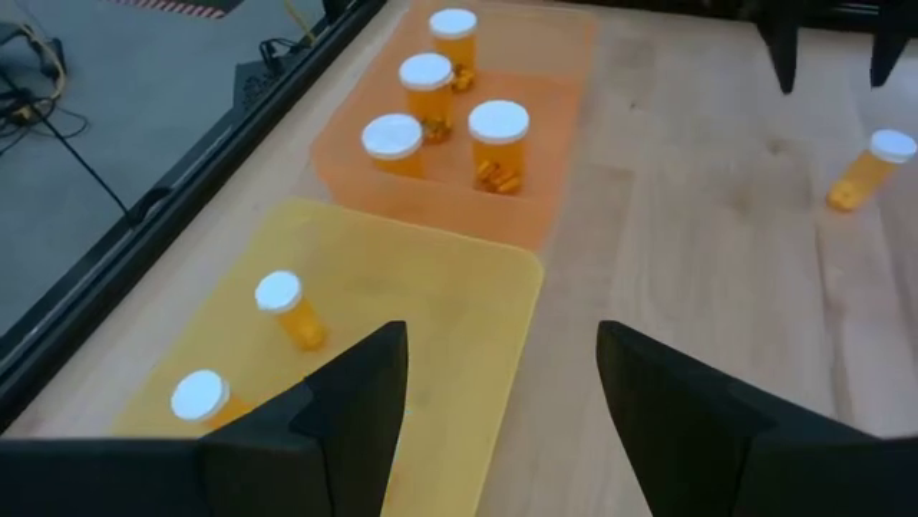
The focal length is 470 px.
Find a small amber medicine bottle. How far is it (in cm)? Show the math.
Location: (891, 151)
Opposite edges: (856, 158), (881, 182)
Span in pixels = √((881 - 856)² + (182 - 158)²) = 35 px
Actual span ≈ 2.4 cm
Distance = focal length · actual span / span in pixels = 470 · 2.4 / 35 = 32.2 cm
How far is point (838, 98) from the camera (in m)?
0.440
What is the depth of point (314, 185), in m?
0.412
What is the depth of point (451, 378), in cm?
30.0
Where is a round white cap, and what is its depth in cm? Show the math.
Location: (498, 117)
Opposite edges: (469, 122), (528, 122)
Span in pixels = 528 - 469 = 59 px
Actual span ≈ 4.4 cm
Distance = focal length · actual span / span in pixels = 470 · 4.4 / 59 = 35.1 cm
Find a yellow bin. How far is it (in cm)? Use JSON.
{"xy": [387, 270], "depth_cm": 34.4}
